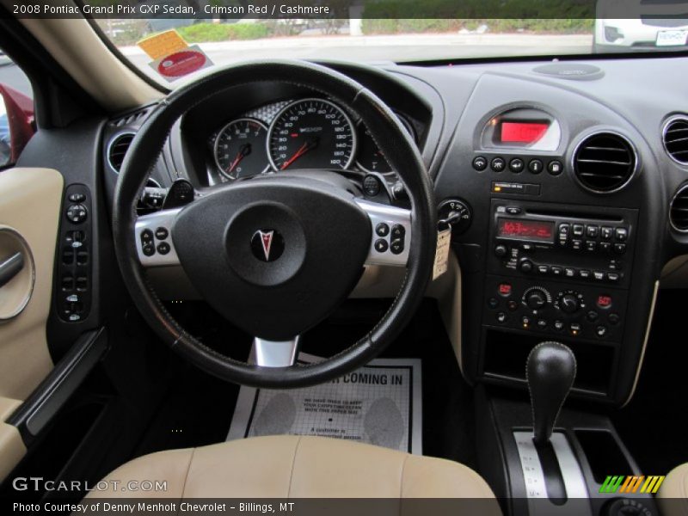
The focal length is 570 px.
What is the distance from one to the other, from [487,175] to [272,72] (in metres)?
0.57

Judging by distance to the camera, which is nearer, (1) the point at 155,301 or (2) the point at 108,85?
(1) the point at 155,301

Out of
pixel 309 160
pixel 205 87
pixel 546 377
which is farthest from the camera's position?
pixel 309 160

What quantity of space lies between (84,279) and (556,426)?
118cm

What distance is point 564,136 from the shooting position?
121 cm

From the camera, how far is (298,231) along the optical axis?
979 millimetres

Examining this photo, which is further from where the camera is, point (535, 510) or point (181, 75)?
point (181, 75)

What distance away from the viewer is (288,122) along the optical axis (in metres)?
1.38

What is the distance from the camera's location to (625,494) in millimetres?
1131

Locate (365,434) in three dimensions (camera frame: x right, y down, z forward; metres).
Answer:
(0.06, 0.52, 1.69)

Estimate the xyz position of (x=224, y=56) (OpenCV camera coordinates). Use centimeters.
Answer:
(-27, -45, 127)

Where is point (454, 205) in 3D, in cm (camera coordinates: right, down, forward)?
(25, -12, 128)

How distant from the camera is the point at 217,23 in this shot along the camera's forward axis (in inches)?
55.2

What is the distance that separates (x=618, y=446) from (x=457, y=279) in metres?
0.52

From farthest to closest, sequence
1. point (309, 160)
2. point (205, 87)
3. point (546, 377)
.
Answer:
point (309, 160) > point (546, 377) > point (205, 87)

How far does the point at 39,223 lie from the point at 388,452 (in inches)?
36.6

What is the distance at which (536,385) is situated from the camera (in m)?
1.13

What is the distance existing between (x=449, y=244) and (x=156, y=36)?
2.82 feet

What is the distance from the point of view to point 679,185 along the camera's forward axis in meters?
1.20

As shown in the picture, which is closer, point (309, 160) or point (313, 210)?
point (313, 210)

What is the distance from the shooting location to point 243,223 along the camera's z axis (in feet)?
3.26

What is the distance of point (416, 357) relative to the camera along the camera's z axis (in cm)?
191

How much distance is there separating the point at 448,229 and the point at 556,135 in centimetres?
32
